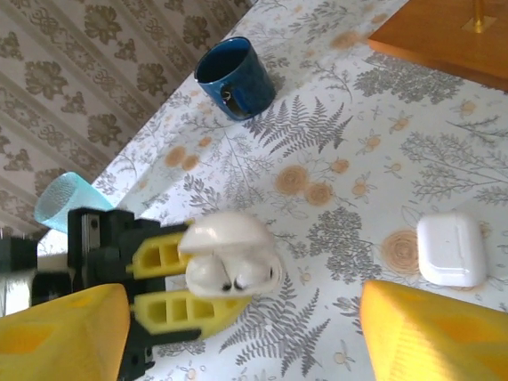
**Which way must the fern-print cloth @ (373, 141) move to be centred horizontally in the photo, right or left? Return JSON.**
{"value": "left"}

**Taking the mug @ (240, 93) as the reference point, is the fern-print cloth @ (373, 141) to the right or to the left in the picture? Return JSON.**
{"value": "right"}

